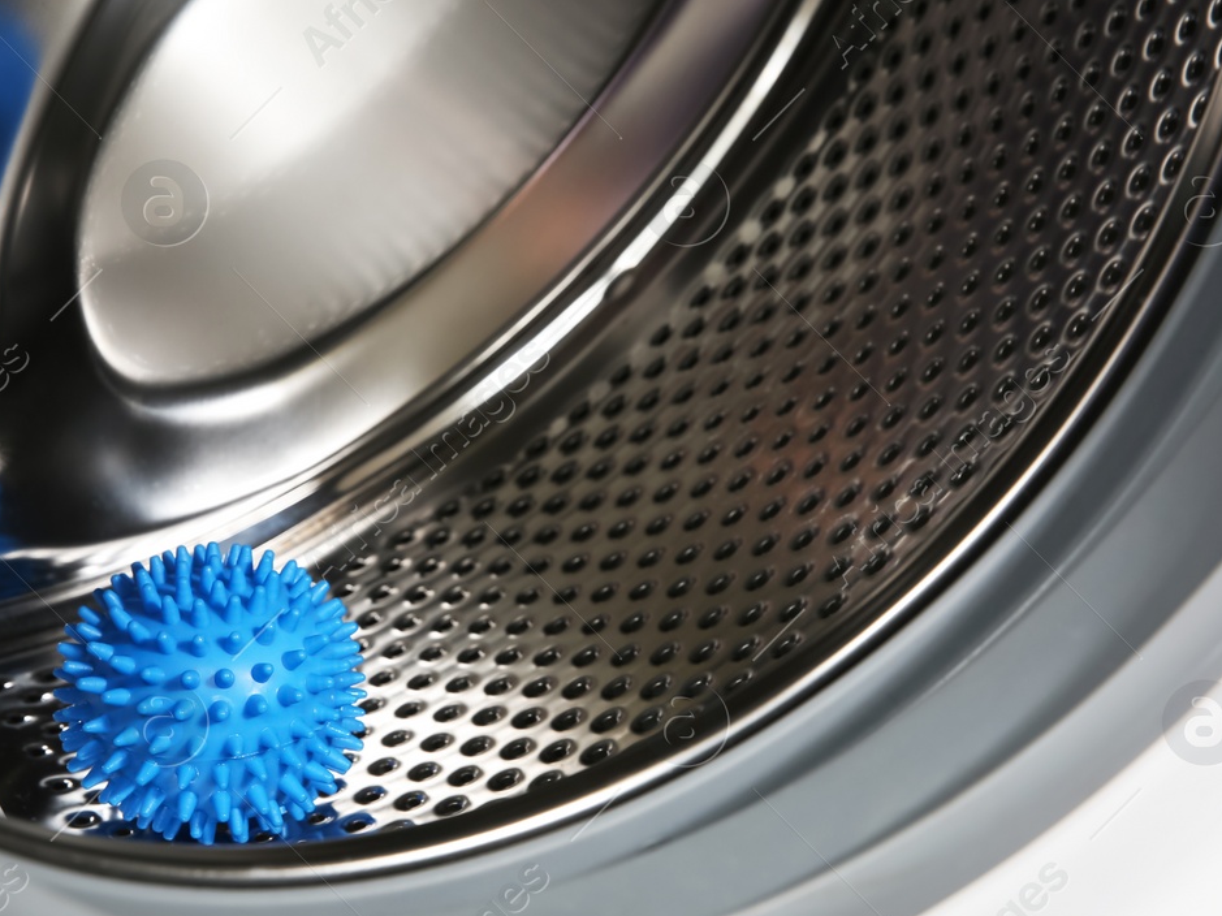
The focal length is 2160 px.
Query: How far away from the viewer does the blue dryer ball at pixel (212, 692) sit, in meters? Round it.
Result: approximately 0.47 meters
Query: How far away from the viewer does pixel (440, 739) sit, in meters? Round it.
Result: approximately 0.53 meters
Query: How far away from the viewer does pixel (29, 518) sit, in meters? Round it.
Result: approximately 0.60 meters
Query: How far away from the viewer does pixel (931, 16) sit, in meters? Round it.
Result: approximately 0.59 meters
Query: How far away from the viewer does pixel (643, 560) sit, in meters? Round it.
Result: approximately 0.56 meters
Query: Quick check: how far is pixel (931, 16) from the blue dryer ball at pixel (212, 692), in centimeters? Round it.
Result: approximately 28 centimeters
